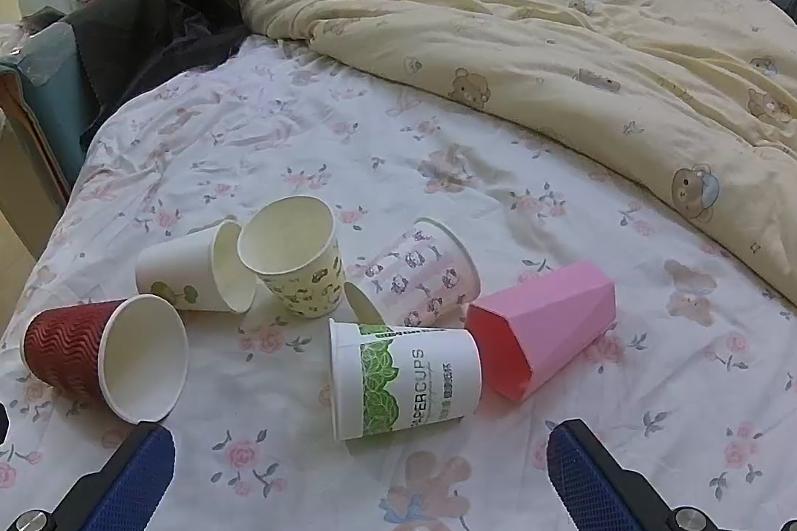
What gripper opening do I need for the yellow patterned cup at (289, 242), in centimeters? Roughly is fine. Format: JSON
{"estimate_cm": 6}
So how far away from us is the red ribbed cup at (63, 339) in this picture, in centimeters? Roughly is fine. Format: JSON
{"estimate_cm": 26}
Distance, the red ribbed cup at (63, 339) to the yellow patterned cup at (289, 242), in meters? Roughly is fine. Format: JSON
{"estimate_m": 0.17}
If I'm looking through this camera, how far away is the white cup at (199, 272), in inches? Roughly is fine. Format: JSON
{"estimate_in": 12}
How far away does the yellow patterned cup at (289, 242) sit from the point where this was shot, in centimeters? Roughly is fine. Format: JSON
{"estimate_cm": 30}
